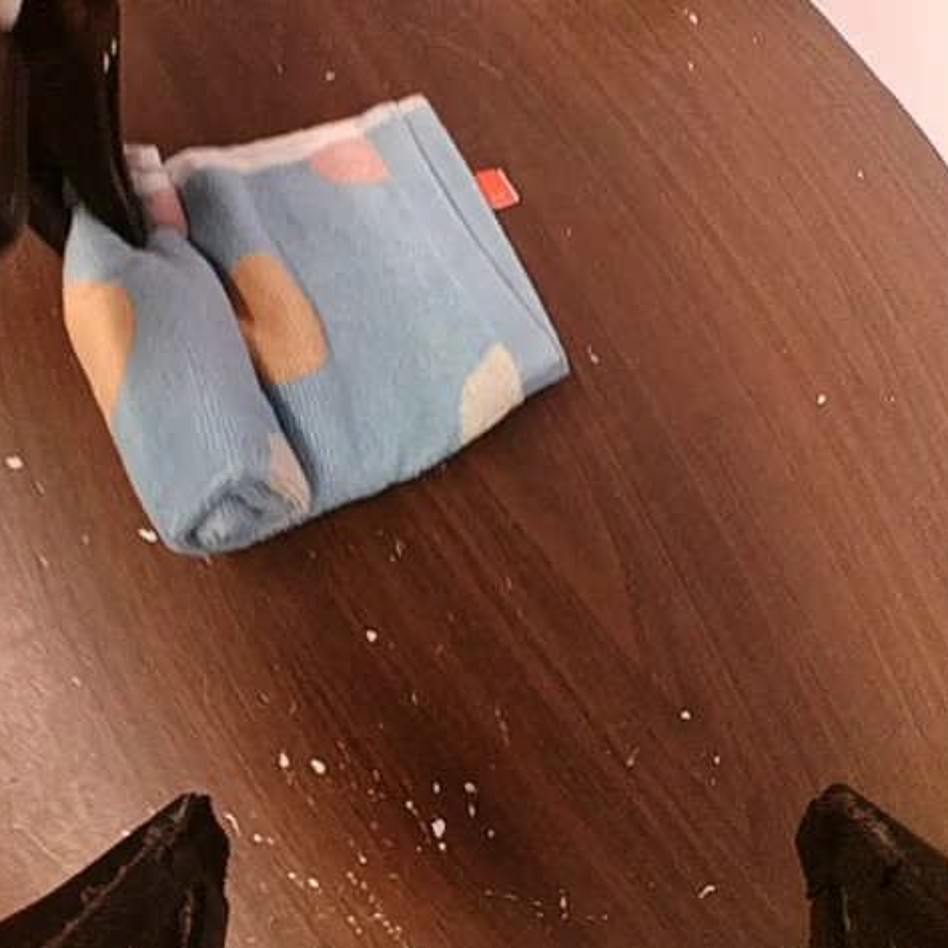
Operator: To get the tool pointing straight at the blue towel seen at (345, 265), which way do I go and by how much?
Robot: 0.052 m left, 0.066 m up
Operator: How far does the hand have to reach forward to get level with the blue towel seen at (345, 265)?
Robot: 0.148 m
